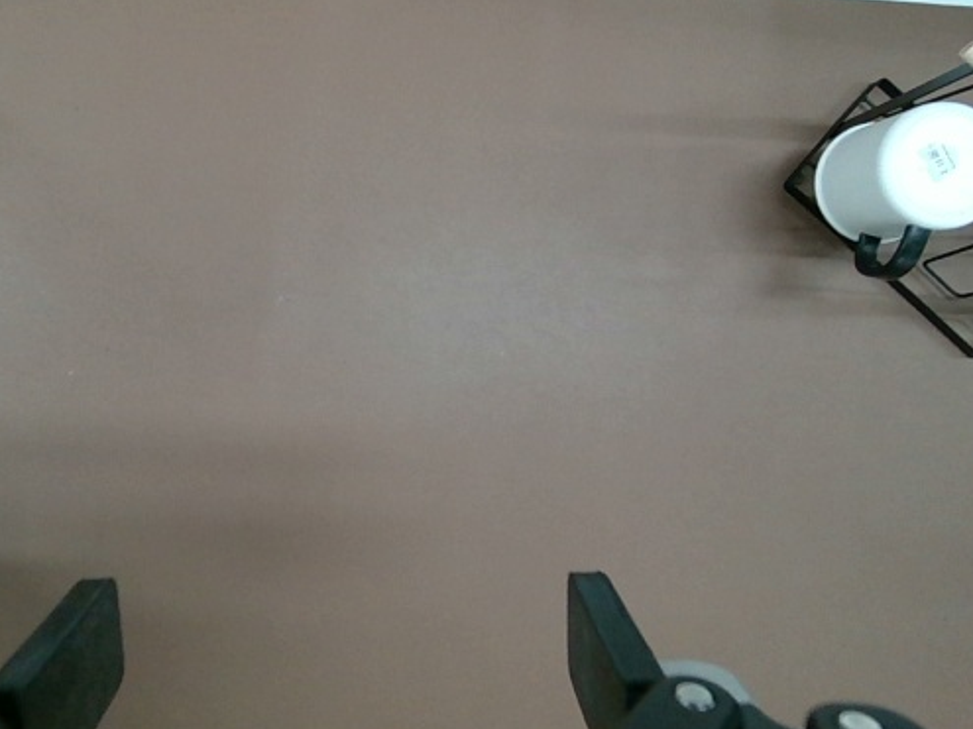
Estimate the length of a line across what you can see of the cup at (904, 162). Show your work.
Real span: about 8.7 cm
Endpoints: (877, 123), (949, 228)
Span in the image = sqrt((949 - 877)^2 + (228 - 123)^2) = 127 px
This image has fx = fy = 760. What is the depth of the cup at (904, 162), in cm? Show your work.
Depth = focal length * real span / span in the image = 760 * 8.7 / 127 = 52.1 cm
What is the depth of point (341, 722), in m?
0.624
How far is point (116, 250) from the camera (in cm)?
63.7
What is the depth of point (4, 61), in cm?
64.2
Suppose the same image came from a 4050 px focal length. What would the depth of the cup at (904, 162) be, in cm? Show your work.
Depth = focal length * real span / span in the image = 4050 * 8.7 / 127 = 277.4 cm
